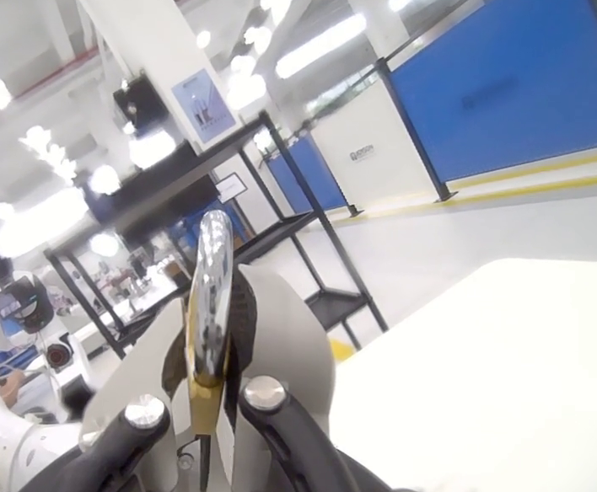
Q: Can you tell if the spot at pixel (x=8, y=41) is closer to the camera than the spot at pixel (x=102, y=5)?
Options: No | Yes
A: No
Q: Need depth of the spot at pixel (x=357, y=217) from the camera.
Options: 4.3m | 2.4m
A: 4.3m
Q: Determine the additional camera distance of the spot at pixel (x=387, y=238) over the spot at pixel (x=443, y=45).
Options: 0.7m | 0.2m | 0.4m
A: 0.7m
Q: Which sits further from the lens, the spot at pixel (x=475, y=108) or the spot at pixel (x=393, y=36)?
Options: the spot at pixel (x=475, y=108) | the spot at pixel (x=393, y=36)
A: the spot at pixel (x=393, y=36)
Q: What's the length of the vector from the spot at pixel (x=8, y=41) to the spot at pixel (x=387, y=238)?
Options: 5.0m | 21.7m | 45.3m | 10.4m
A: 5.0m
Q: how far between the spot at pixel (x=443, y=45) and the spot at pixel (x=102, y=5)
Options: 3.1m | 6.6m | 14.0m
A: 3.1m
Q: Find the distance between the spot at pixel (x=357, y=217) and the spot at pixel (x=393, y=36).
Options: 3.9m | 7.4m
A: 3.9m
